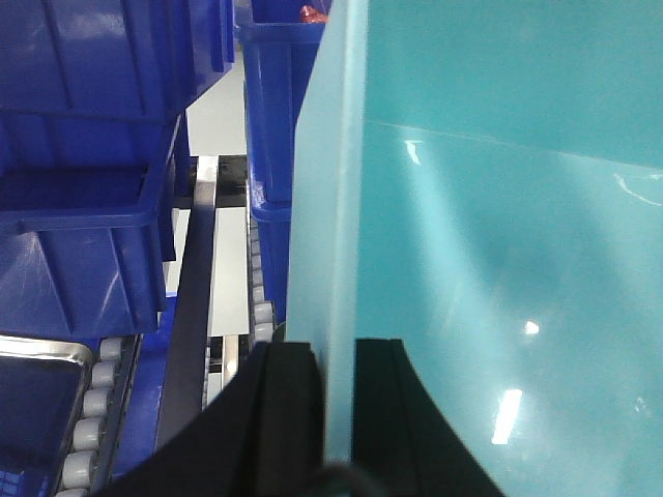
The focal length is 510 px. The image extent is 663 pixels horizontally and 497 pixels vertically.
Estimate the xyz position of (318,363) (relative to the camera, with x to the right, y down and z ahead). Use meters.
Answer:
(0.000, 0.028, 0.103)

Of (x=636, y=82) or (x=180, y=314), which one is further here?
(x=180, y=314)

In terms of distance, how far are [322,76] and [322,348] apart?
105 mm

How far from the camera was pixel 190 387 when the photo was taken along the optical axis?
519 mm

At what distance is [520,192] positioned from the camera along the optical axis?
0.747 feet

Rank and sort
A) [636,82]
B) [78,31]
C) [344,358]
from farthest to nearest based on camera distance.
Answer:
[78,31]
[636,82]
[344,358]

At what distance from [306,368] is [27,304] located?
51.6 centimetres

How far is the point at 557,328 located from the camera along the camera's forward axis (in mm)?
213

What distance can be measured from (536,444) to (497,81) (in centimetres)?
14.9

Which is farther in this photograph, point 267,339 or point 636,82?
point 267,339

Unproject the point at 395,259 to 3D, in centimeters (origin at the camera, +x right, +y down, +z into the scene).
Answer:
(3.2, 1.4, 21.5)

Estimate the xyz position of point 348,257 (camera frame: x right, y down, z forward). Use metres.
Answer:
(0.006, 0.007, 0.112)

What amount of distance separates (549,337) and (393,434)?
156mm

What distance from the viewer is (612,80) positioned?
214 millimetres

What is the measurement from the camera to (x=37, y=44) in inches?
20.83

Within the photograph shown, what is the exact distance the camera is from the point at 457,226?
0.220 m

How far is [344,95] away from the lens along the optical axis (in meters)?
0.126

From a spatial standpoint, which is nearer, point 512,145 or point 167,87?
point 512,145

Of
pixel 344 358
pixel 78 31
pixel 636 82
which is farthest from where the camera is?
pixel 78 31

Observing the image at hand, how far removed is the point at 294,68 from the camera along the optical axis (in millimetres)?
451

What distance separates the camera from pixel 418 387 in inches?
3.67

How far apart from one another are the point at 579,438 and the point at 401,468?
0.542 feet

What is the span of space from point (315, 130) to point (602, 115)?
0.131 metres
